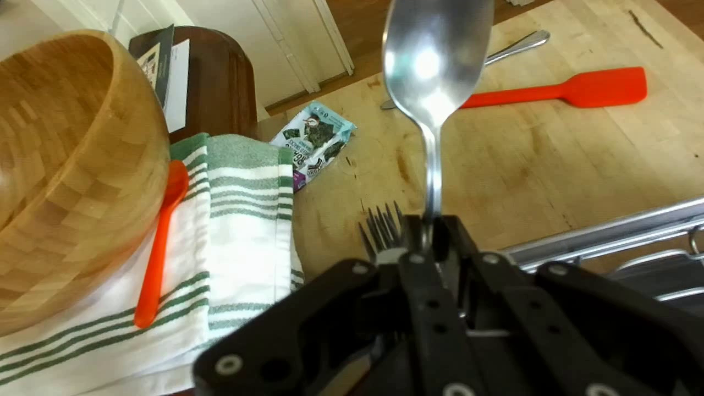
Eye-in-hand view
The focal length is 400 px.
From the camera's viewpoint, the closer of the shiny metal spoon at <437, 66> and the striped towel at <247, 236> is the shiny metal spoon.
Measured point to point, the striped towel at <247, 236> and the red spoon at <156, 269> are 0.081 meters apart.
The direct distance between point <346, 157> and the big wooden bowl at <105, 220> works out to 0.352 meters.
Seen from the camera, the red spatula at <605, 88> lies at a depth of 0.488 meters.
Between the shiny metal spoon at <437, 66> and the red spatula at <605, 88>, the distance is 0.436 meters.
